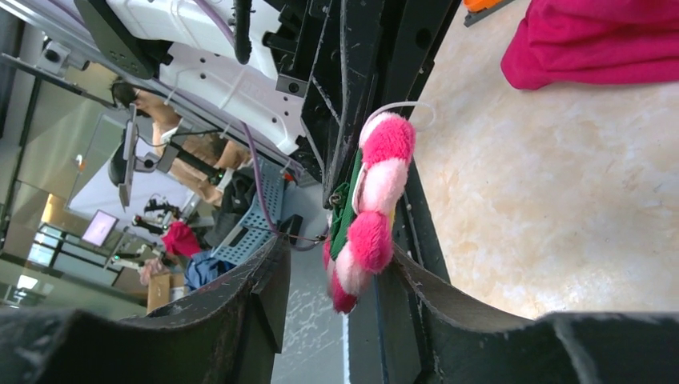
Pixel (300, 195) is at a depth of 0.8 m.
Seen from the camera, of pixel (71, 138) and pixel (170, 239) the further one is pixel (71, 138).
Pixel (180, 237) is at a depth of 2.7 m.
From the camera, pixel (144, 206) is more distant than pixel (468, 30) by 2.8 m.
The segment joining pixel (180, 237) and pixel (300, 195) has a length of 2.3 m.
